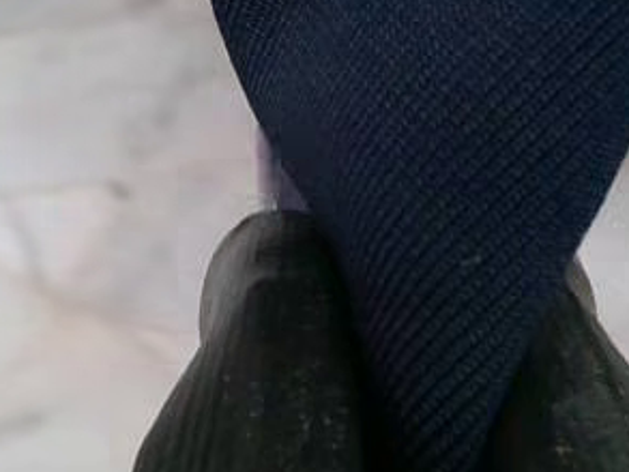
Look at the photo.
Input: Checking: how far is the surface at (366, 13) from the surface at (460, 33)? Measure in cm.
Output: 0.9 cm
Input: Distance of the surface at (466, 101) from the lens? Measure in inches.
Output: 2.5 in
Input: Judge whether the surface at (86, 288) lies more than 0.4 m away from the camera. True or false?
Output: true
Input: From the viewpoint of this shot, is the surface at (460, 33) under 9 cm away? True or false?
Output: true
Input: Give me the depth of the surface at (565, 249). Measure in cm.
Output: 6.3 cm
